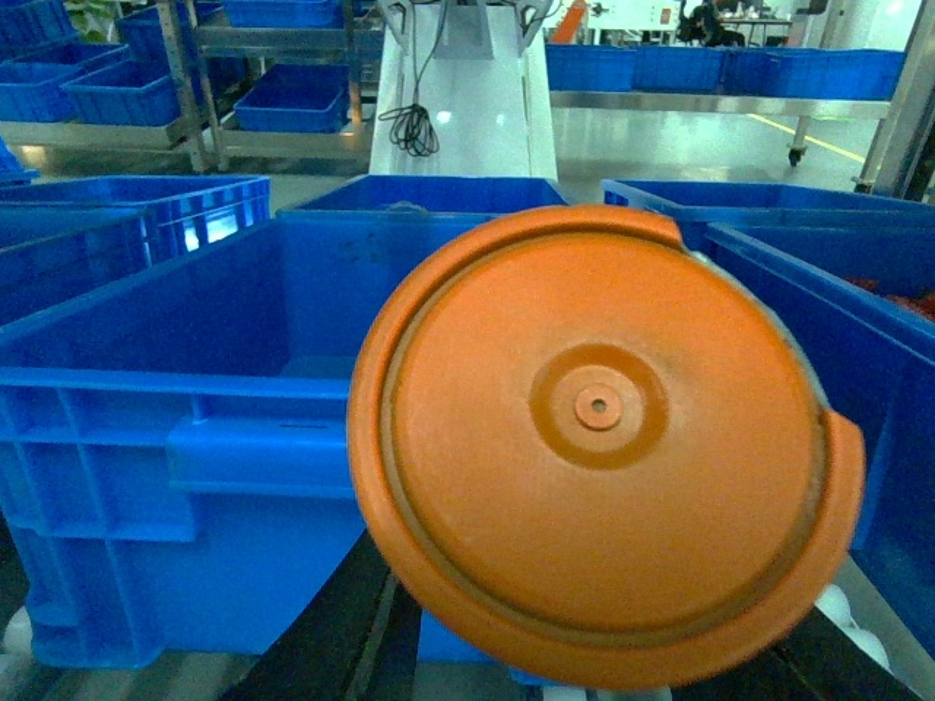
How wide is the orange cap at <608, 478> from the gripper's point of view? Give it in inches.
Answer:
Approx. 2.2 inches.
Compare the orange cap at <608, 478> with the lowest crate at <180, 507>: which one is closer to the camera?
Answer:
The orange cap.
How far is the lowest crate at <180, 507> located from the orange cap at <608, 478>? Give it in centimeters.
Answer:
Approx. 24.8 centimeters.
